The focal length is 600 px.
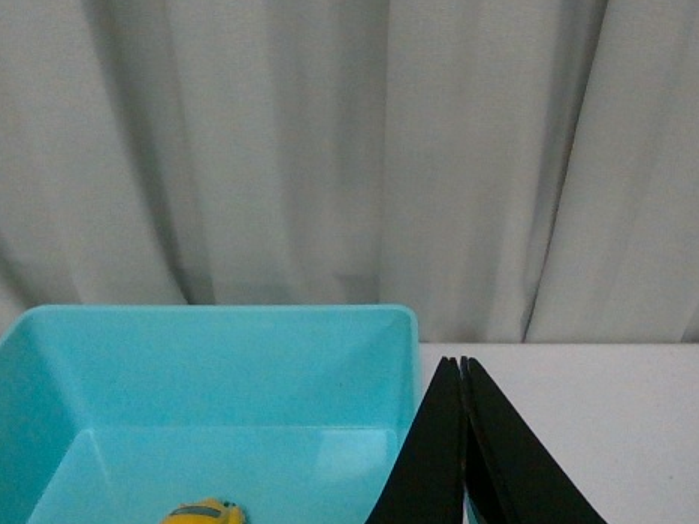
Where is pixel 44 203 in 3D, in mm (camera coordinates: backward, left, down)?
(-440, 216, -42)

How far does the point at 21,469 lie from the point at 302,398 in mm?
172

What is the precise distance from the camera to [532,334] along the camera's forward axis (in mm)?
495

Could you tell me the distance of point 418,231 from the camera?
16.86 inches

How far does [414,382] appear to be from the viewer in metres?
0.314

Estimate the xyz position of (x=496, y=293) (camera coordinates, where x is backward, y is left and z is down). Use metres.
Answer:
(-0.462, -0.115, 0.024)

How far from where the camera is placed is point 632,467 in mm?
405

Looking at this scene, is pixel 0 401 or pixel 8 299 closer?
pixel 0 401

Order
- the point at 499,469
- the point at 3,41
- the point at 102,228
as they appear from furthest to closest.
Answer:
the point at 102,228, the point at 3,41, the point at 499,469

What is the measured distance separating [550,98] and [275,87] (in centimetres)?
17.3

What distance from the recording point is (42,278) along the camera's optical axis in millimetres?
490

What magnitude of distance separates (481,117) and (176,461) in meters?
0.303

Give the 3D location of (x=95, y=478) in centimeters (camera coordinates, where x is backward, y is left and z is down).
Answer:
(-40.8, 16.5, 14.1)

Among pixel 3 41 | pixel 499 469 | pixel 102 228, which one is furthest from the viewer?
pixel 102 228

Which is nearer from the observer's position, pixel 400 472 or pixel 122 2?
pixel 400 472

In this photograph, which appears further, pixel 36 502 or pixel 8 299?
pixel 8 299

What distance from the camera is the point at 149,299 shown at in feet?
1.555

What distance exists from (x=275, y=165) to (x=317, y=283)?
0.365 feet

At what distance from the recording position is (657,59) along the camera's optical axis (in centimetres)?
33.5

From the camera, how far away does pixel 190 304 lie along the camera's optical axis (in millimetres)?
499

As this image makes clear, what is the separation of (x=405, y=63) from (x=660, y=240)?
229mm

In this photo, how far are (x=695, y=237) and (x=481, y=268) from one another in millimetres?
155

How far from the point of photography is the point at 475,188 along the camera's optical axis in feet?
1.321
